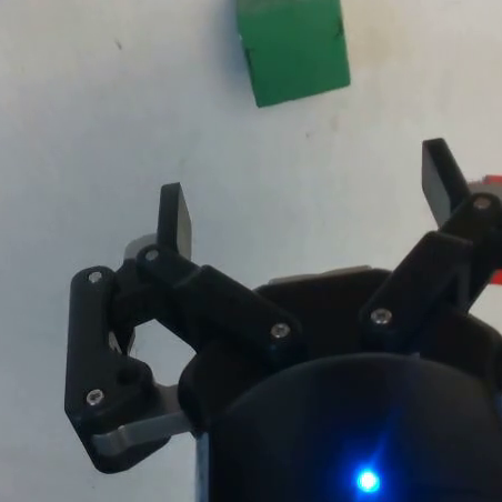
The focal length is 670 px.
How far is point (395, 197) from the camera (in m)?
0.444
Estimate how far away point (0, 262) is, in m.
0.484
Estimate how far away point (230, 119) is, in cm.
40.7
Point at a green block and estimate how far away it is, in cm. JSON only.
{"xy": [291, 30], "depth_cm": 32.2}
